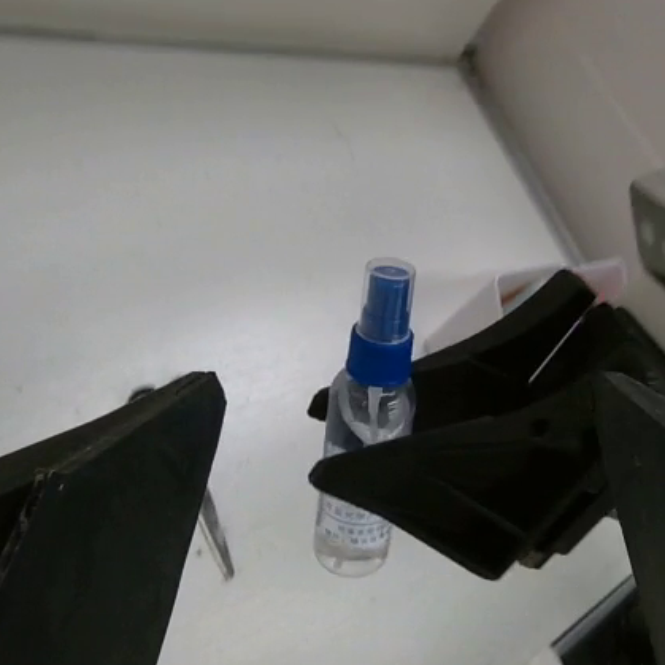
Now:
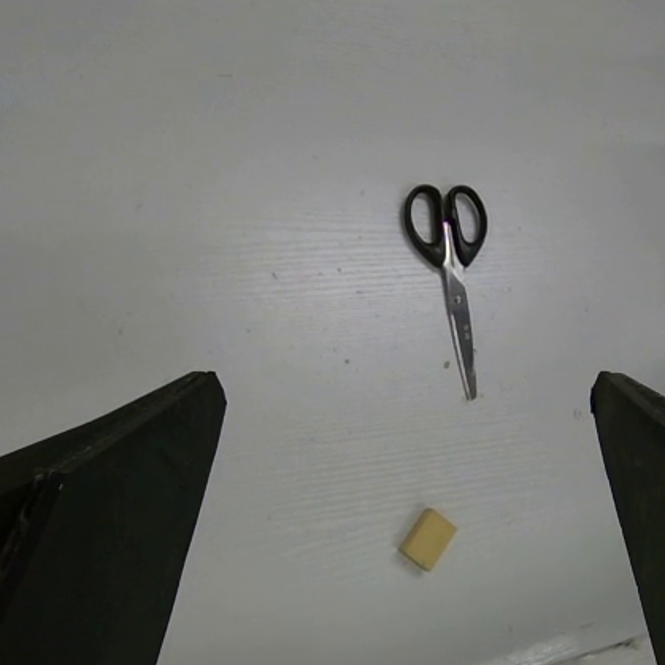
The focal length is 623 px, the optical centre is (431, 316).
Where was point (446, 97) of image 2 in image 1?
[152, 294]
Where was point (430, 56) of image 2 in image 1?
[128, 259]
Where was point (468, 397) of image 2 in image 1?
[227, 576]
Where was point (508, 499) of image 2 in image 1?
[286, 659]
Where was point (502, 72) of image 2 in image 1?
[203, 257]
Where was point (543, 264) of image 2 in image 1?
[277, 424]
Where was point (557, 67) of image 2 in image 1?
[256, 239]
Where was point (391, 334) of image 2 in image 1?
hidden
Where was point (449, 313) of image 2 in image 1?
hidden
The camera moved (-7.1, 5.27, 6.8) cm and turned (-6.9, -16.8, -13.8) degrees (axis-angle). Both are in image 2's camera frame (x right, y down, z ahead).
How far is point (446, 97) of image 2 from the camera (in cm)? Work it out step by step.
Match in image 1: (152, 294)
Lens distortion: small
Without the rotation = (152, 294) rotated by (6.9, 16.8, 13.8) degrees = (368, 182)
Disparity in y = 182 − 97 = 85 px
Pixels from centre = 182 − 316 = -134 px
Depth = (focal length × move down − pixels from centre × move ahead) / disparity = (623 × 5.27 − (-134) × 6.8) / 85 = (3283.21 − (-911.2)) / 85 = 4194.41 / 85 = 49.3 cm
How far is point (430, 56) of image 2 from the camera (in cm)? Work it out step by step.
Match in image 1: (128, 259)
Lens distortion: small
Without the rotation = (128, 259) rotated by (6.9, 16.8, 13.8) degrees = (354, 145)
Disparity in y = 145 − 56 = 89 px
Pixels from centre = 145 − 316 = -171 px
Depth = (focal length × move down − pixels from centre × move ahead) / disparity = (623 × 5.27 − (-171) × 6.8) / 89 = (3283.21 − (-1162.8)) / 89 = 4446.01 / 89 = 50.0 cm
